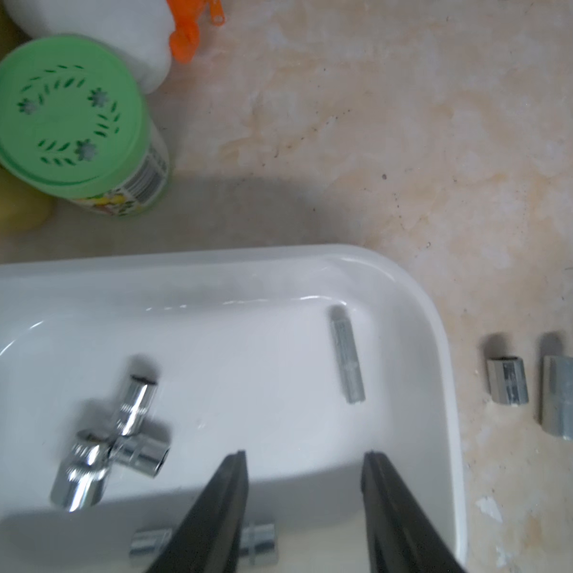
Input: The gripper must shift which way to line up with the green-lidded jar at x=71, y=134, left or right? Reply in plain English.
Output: In the photo, the green-lidded jar at x=71, y=134 is found to the left of the gripper.
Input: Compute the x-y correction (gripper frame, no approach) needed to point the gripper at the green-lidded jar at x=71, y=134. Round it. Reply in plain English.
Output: To line the gripper up with the green-lidded jar at x=71, y=134 in its own frame, it should move 11cm to the left and 8cm up.
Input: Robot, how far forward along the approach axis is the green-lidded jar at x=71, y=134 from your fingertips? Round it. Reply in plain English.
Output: Measured along the approach axis, the fingertips are short of the green-lidded jar at x=71, y=134 by 10cm.
